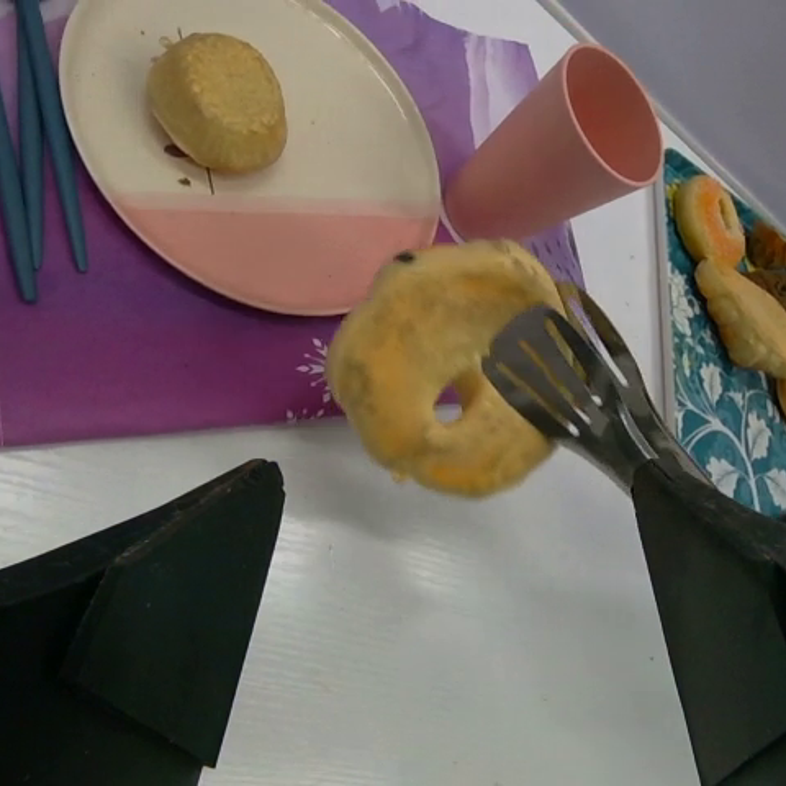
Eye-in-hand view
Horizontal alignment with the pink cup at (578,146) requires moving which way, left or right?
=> right
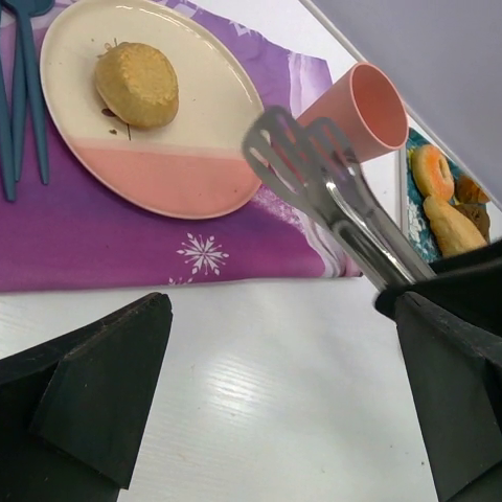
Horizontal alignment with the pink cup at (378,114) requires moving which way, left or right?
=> right
